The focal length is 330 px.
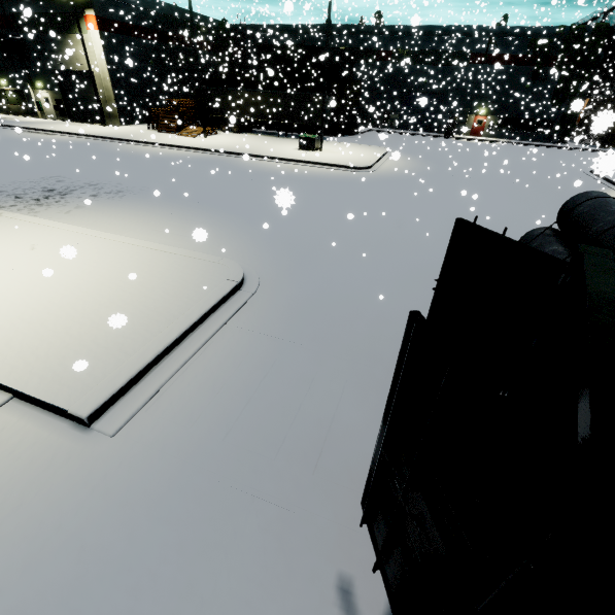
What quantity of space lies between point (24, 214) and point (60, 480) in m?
11.8

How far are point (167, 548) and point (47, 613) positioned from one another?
109cm

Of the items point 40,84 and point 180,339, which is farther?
point 40,84

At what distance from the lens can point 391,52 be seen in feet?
131

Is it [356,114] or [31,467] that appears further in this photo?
[356,114]

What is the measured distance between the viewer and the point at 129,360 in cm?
577

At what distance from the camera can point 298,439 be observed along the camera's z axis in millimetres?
4959

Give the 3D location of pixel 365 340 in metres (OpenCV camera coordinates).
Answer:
(1.22, 0.69, 6.96)

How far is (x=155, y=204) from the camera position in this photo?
1382cm

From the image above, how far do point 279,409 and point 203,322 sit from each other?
2.79 m

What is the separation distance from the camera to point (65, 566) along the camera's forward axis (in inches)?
142

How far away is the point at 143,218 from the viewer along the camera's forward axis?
40.6 ft

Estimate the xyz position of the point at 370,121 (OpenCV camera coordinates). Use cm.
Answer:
(859, -2546, 4445)

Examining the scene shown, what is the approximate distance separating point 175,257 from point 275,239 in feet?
11.3

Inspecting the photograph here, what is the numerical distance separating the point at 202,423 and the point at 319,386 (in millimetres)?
2001

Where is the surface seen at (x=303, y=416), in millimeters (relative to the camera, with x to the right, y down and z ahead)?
(-64, 1742, 5294)

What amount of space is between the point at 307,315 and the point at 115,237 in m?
6.76

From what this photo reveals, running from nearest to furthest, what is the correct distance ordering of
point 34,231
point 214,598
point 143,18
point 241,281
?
point 214,598, point 241,281, point 34,231, point 143,18

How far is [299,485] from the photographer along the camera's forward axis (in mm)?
4391

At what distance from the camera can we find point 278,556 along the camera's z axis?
3722 mm

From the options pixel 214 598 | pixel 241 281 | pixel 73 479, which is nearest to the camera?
pixel 214 598

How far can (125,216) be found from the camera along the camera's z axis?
1245 centimetres

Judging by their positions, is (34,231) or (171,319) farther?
(34,231)
